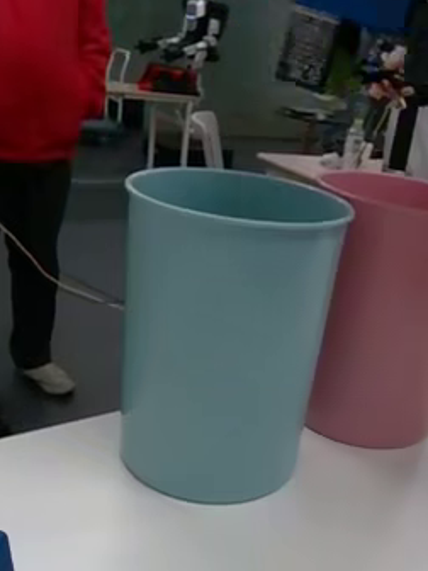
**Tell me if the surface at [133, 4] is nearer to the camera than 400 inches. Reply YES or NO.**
YES

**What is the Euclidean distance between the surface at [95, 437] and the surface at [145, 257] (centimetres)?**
18.3 centimetres

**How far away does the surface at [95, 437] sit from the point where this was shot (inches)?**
20.8 inches

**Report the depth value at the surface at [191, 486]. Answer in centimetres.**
45.4 centimetres

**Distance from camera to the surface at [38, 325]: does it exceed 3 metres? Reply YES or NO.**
NO

